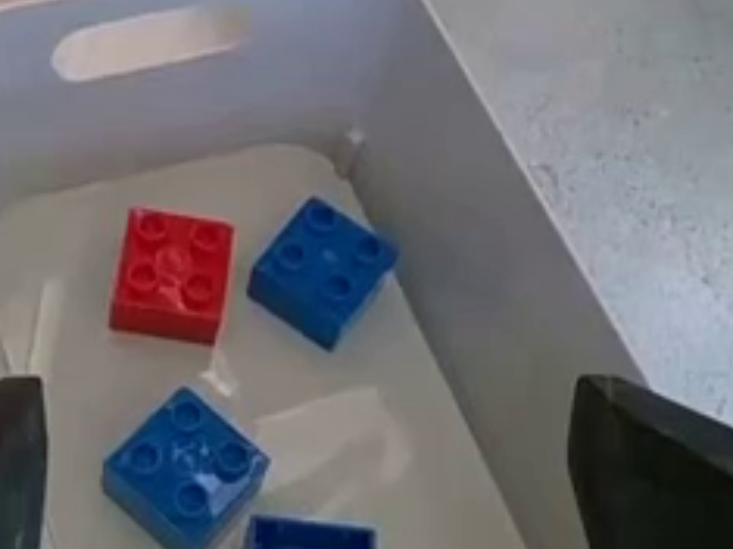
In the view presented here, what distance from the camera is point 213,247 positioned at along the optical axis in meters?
0.293

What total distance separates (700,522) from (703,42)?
164.9 centimetres

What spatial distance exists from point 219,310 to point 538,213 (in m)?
0.094

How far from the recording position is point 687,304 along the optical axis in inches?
54.10

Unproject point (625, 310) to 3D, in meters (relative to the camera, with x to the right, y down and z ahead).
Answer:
(0.320, 0.045, 1.351)

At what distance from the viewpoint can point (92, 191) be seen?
31.4 cm

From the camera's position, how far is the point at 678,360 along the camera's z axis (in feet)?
4.359

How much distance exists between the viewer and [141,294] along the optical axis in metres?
0.285

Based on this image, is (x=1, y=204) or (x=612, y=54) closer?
(x=1, y=204)

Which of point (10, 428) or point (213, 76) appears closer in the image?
point (10, 428)

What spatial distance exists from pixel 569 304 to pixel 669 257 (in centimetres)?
120.8

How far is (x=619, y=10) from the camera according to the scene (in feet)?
5.315

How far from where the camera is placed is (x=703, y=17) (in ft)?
5.420

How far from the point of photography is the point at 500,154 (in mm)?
257

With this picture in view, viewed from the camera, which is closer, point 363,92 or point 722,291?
point 363,92

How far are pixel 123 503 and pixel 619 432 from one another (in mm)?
194

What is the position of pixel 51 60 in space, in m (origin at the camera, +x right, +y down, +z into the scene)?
(-0.085, -0.058, 0.264)

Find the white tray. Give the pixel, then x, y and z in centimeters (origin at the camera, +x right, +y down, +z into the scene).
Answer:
(138, 29), at (-6.5, -7.0, 28.3)
